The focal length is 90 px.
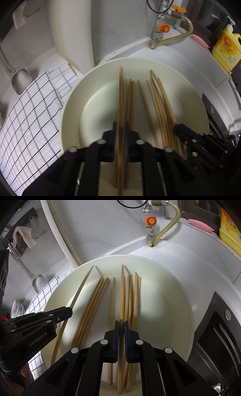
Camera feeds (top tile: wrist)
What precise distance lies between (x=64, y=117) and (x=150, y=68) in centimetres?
20.8

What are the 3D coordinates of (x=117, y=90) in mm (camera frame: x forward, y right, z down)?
(209, -6, -22)

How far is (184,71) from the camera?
32.1cm

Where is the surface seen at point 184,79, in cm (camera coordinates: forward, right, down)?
(18.2, 15.7, -5.1)

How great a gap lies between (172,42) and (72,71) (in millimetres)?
411

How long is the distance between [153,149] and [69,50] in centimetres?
28.8

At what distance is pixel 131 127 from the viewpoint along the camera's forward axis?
6.79 inches

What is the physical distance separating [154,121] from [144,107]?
0.037 metres

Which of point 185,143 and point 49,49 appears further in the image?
point 49,49

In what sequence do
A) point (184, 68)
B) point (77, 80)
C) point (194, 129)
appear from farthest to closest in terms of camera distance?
1. point (184, 68)
2. point (77, 80)
3. point (194, 129)

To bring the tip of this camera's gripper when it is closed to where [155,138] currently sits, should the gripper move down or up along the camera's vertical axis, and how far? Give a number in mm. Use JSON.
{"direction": "down", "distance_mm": 43}

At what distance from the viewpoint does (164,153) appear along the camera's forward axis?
2.41 inches

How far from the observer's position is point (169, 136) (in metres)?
0.164

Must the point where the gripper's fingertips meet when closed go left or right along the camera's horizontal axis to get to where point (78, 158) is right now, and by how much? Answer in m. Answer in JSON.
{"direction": "left", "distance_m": 0.034}

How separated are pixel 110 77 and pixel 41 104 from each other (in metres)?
0.219

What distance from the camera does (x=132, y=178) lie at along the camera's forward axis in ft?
0.426

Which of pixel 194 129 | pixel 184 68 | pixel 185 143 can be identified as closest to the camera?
pixel 185 143

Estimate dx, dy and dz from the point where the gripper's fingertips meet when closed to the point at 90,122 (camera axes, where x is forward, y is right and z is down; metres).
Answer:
(0.043, -0.058, 0.008)

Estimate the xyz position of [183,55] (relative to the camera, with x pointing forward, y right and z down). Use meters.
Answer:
(0.299, 0.277, -0.200)

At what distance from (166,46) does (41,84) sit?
0.511 meters

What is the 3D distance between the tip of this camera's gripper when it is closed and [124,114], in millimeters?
54

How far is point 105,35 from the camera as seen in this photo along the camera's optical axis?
0.179 meters

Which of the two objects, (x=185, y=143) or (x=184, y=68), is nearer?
(x=185, y=143)

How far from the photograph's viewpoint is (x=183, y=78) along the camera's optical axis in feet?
0.603

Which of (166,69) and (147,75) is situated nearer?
(166,69)

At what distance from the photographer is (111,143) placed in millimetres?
79

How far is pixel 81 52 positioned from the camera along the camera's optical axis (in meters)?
0.177
